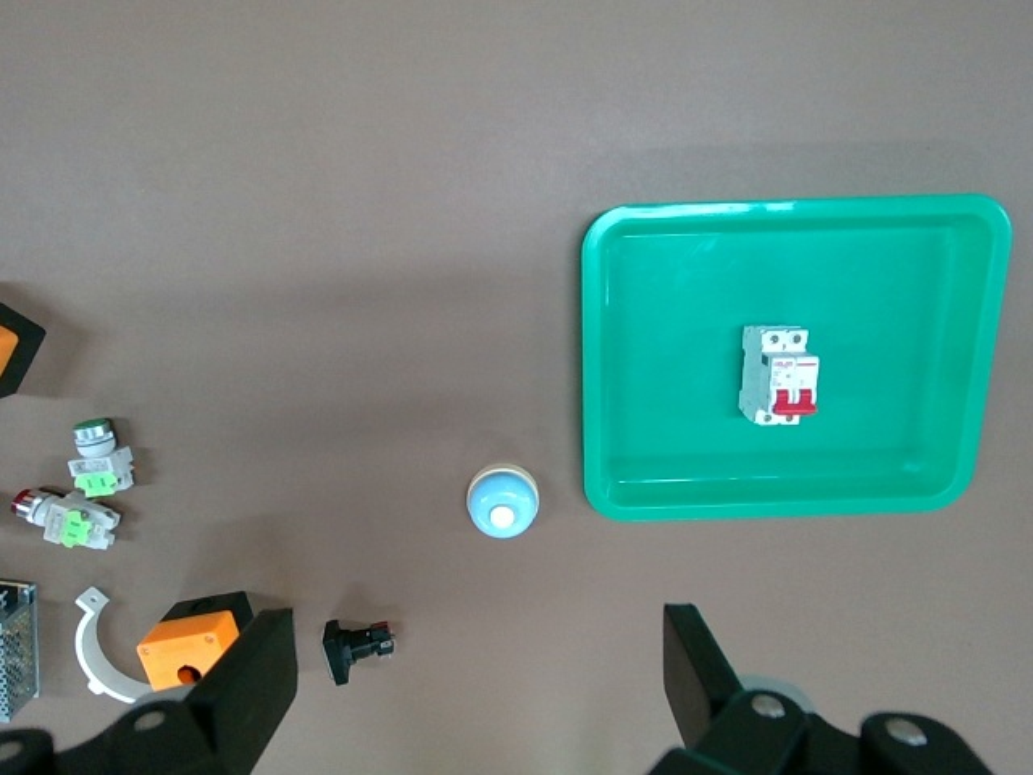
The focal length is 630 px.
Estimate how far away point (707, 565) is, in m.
0.584
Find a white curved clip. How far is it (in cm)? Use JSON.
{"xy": [105, 678], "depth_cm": 60.4}
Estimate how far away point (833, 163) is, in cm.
49.0
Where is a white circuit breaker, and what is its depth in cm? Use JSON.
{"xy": [780, 370], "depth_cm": 46.9}
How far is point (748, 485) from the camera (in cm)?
55.4
